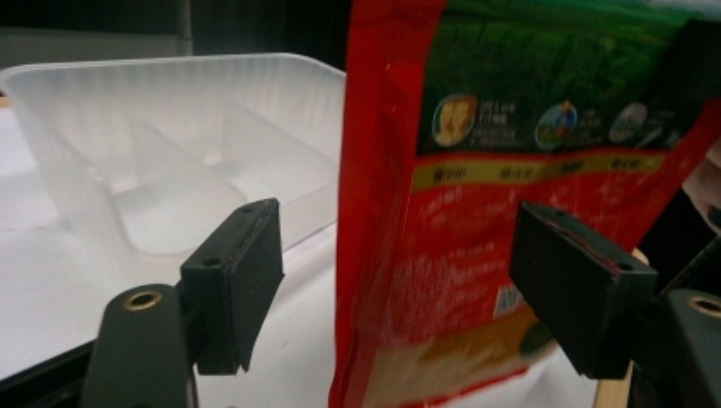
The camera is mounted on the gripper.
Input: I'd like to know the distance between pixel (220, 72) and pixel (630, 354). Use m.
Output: approx 0.321 metres
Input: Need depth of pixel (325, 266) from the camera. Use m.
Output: Estimated at 0.263 metres.
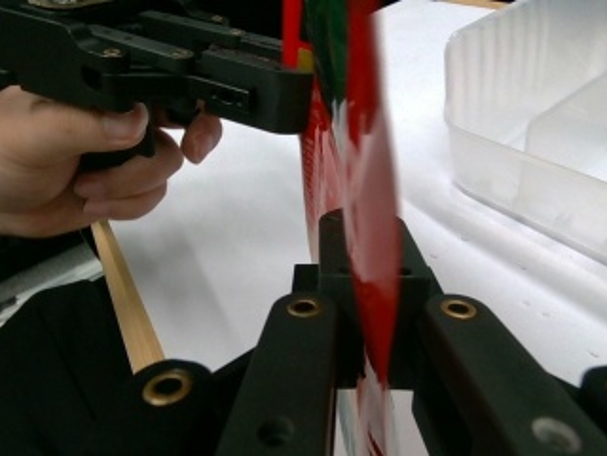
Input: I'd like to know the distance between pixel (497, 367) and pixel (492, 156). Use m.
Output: approx 0.193 metres
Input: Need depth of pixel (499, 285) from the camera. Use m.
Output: Estimated at 0.208 metres.
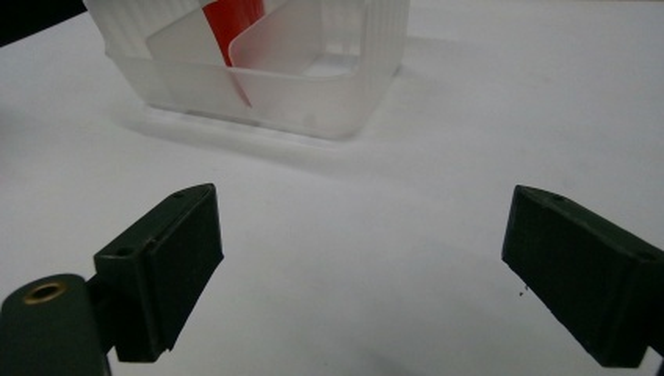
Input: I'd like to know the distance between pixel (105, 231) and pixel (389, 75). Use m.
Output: approx 0.225 metres
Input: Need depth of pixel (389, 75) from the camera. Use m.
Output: Estimated at 0.270 metres.
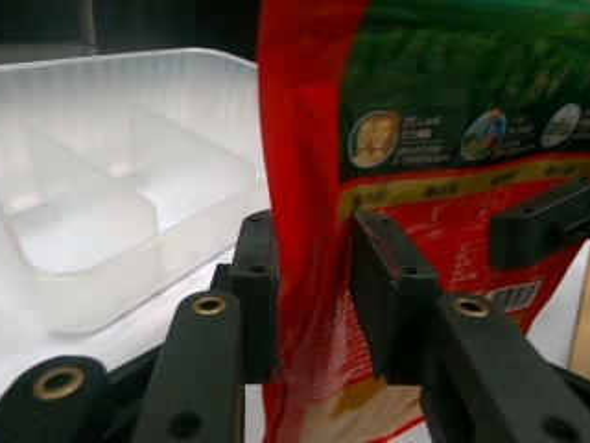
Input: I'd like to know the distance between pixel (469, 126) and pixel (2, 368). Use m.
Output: approx 0.218 metres
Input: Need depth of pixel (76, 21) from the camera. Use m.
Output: Estimated at 1.524 metres.
